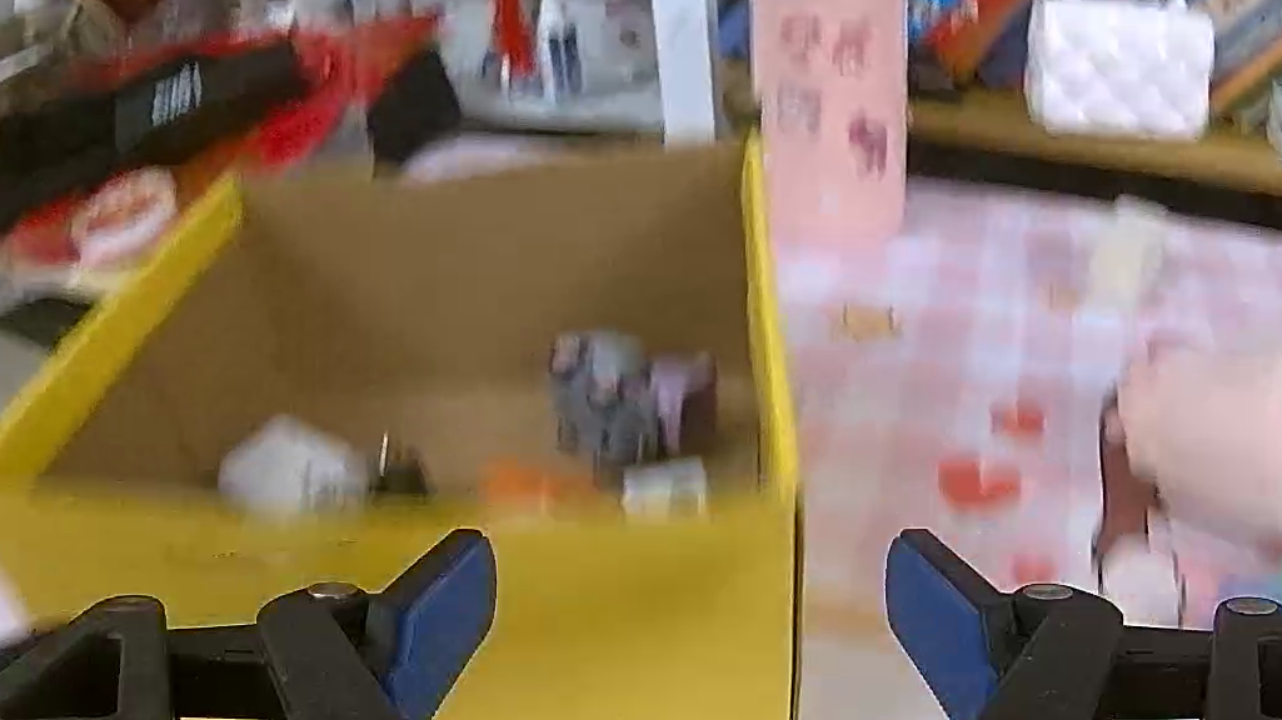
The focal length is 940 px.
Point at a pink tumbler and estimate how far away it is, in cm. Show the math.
Position in the image: (832, 89)
Opposite edges: (757, 99), (907, 96)
Apparent size = √((907 − 757)² + (99 − 96)²) = 150 px
Physical size ≈ 8.2 cm
Distance from the camera = focal length × physical size / apparent size = 940 × 8.2 / 150 = 51.4 cm
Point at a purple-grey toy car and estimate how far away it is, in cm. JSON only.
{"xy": [625, 404], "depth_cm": 35.5}
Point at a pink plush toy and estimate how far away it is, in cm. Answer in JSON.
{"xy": [1251, 439], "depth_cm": 28.2}
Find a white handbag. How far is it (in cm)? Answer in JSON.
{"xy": [1120, 58], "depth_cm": 52.2}
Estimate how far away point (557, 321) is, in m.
0.408
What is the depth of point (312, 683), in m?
0.075
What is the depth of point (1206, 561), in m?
0.304
